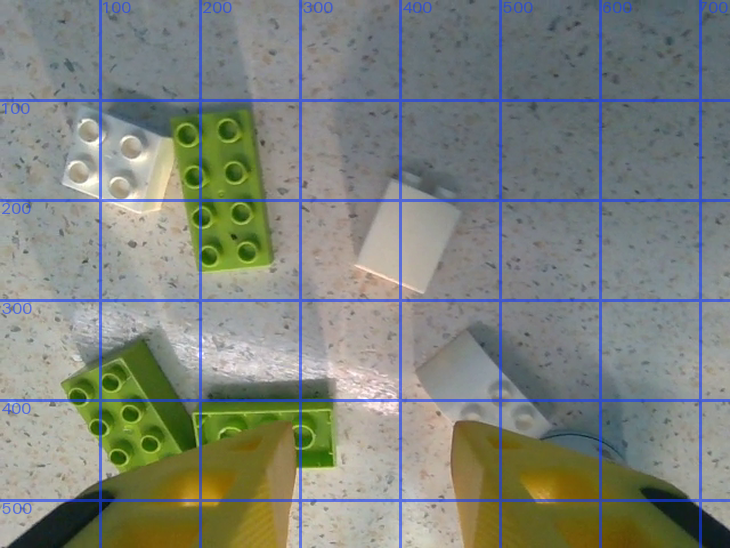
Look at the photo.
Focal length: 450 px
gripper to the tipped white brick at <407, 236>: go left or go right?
Right.

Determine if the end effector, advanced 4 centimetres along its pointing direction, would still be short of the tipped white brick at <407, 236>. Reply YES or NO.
YES.

